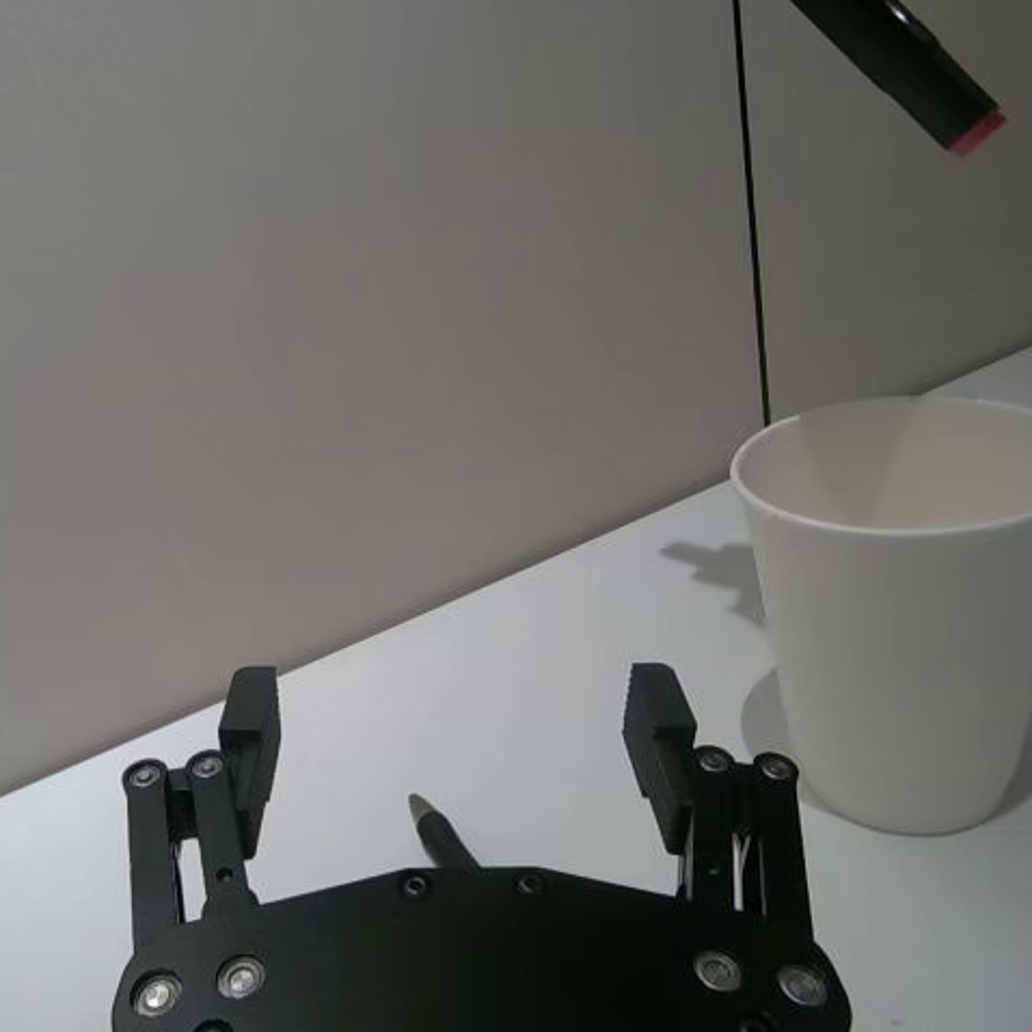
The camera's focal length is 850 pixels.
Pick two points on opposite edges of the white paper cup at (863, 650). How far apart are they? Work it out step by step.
Physical size ≈ 12.7 cm
Edges: (822, 798), (935, 397)
Size in the image = √((935 − 822)² + (798 − 397)²) = 417 px
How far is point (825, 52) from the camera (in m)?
0.430
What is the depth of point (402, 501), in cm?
42.2
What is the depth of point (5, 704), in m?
0.376
